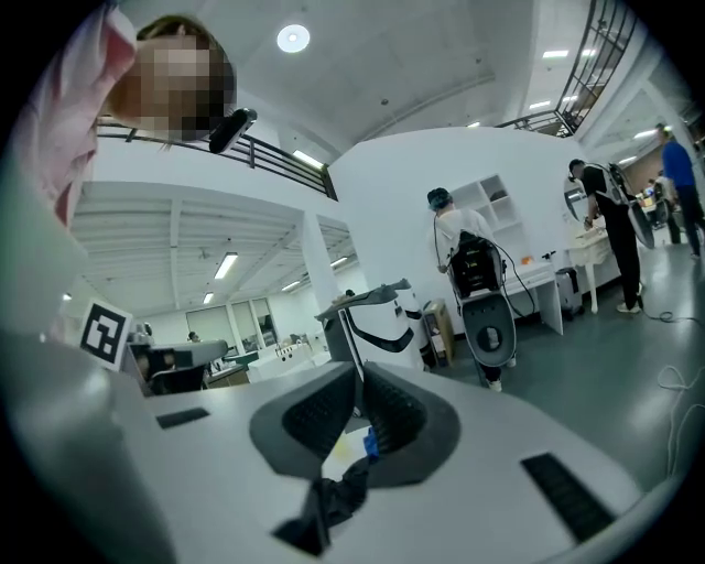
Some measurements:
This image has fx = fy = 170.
Of the two, the point at column 468, row 141 and the point at column 346, row 248, the one nearest the camera is the point at column 468, row 141.
Of the two, the point at column 470, row 377 and the point at column 299, row 296, the one nearest the camera is the point at column 470, row 377.
Of the two, the point at column 234, row 292 and the point at column 281, row 326, the one nearest the camera is the point at column 234, row 292.
From where the picture was taken, the point at column 308, row 336 is about 6.55 m away.
The straight-line distance between the point at column 281, row 326 and the point at column 308, row 336 is 1.23 m.
